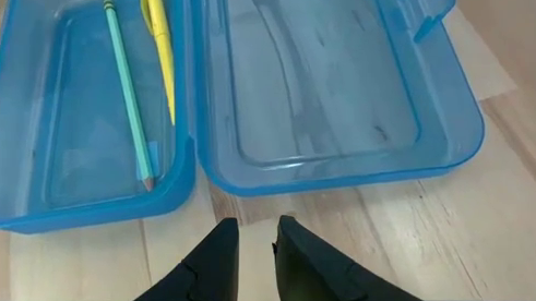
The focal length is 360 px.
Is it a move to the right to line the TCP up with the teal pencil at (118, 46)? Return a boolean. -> False
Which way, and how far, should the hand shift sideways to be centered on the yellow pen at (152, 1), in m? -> Left 0.060 m
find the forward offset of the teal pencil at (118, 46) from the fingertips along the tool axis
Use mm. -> 182 mm
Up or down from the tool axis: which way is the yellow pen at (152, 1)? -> Up
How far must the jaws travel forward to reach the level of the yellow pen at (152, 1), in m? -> 0.193 m
